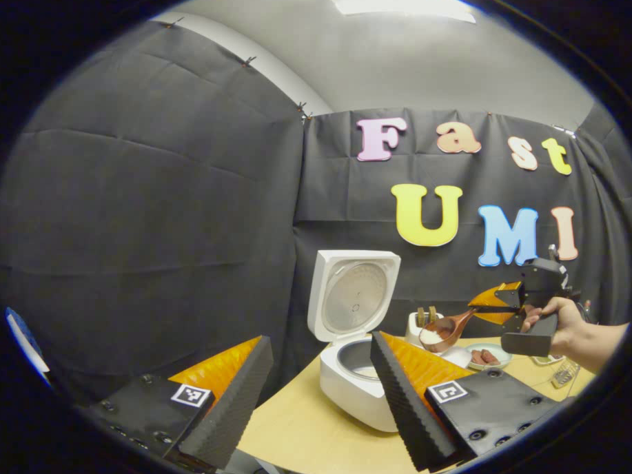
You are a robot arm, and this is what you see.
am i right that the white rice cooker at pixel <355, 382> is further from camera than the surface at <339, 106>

Nope.

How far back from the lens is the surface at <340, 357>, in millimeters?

I'd estimate 477 millimeters.

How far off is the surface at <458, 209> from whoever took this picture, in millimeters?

The depth is 871 millimeters.

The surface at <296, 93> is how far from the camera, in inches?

That's 82.4 inches.

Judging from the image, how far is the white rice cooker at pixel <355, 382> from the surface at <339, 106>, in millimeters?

They're about 3501 millimeters apart.

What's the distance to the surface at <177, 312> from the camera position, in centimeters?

It's about 58.9 centimeters away.

